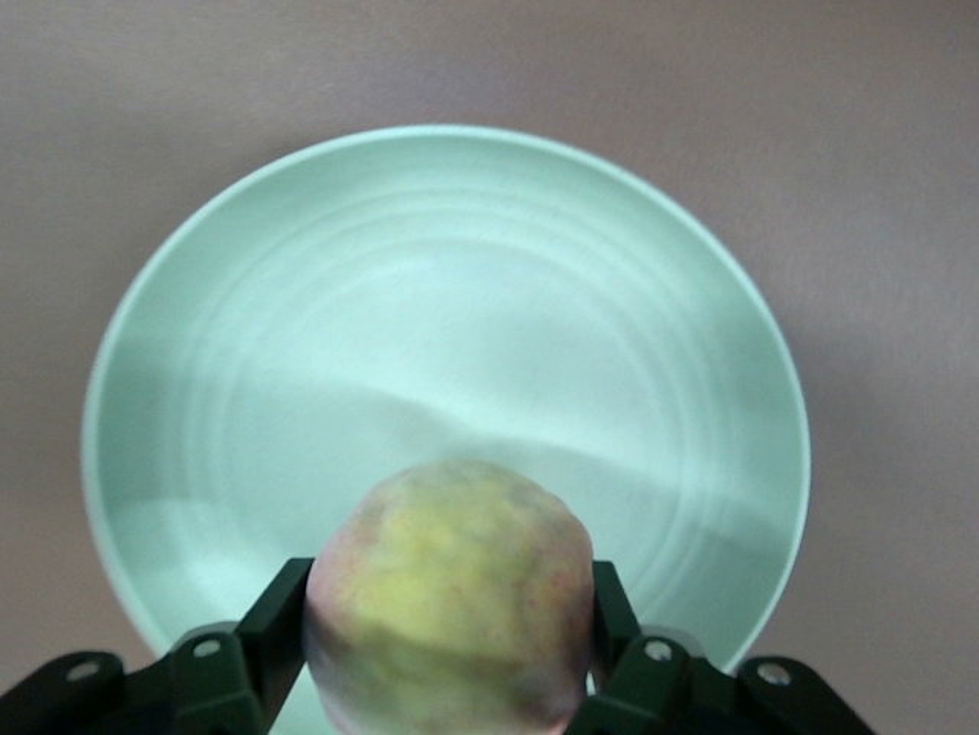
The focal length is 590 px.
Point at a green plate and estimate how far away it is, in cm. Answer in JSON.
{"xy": [400, 297], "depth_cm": 19.2}
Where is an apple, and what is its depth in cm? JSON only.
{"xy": [447, 623], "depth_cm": 11.1}
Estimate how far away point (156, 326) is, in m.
0.179
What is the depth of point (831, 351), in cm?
20.2
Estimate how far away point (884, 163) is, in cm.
18.7
